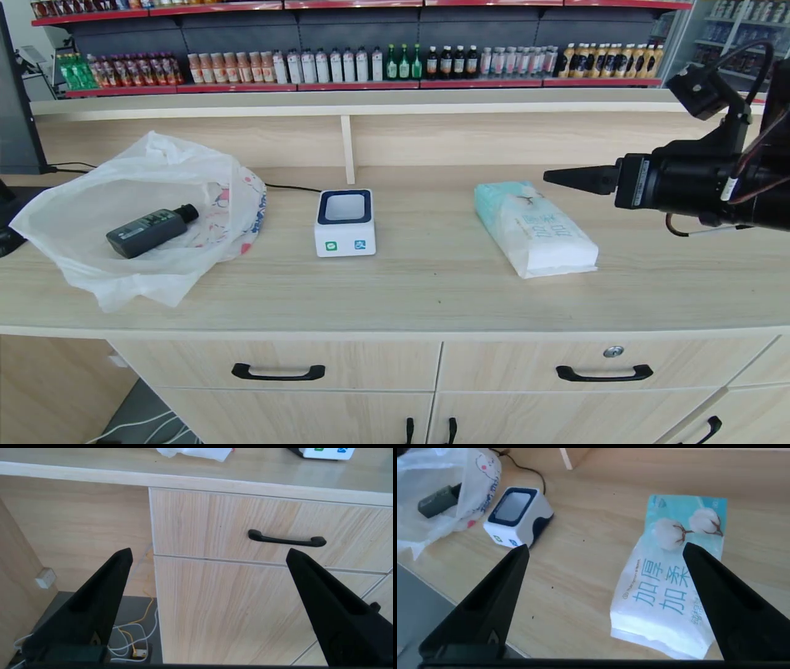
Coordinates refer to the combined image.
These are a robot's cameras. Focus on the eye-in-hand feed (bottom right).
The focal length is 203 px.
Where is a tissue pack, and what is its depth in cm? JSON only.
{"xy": [661, 595], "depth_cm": 22.0}
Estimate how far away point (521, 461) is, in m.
0.582
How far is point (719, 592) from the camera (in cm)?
9.1
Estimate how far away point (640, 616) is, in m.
0.217
